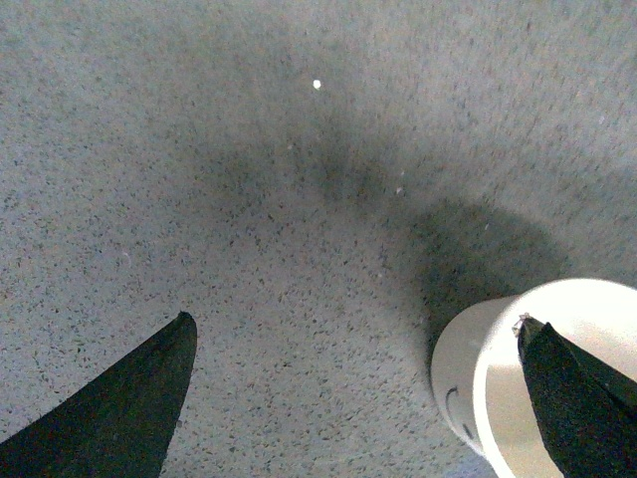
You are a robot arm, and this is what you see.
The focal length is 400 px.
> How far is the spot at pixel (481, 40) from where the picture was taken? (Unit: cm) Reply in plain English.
About 28.6 cm from the camera.
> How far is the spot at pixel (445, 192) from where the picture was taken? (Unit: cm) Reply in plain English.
The camera is 25.6 cm from the spot at pixel (445, 192).
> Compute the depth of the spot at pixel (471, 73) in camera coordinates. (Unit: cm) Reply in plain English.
Roughly 27.9 cm from the viewpoint.
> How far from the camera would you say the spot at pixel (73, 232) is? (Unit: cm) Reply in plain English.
The spot at pixel (73, 232) sits about 25.6 cm away.
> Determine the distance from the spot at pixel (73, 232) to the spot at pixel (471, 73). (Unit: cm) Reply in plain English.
Roughly 29.1 cm in a straight line.
